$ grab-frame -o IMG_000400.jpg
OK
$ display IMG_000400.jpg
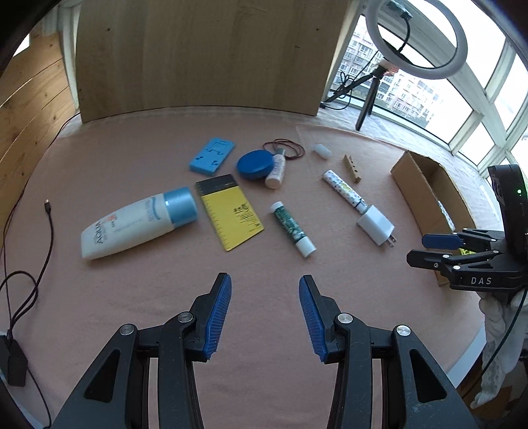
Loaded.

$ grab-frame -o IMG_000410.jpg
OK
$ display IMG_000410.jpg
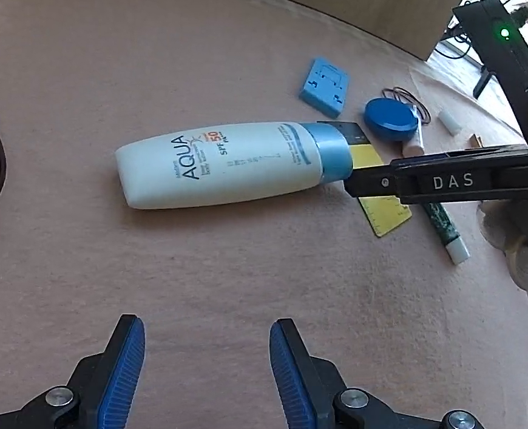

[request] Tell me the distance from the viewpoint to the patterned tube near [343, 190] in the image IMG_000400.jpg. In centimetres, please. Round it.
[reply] ~27 centimeters
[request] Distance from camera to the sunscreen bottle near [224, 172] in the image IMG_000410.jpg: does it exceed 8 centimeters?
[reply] Yes
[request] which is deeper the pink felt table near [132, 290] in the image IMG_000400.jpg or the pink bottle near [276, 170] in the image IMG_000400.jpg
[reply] The pink bottle
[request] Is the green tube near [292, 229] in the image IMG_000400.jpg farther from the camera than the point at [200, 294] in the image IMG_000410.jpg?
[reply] Yes
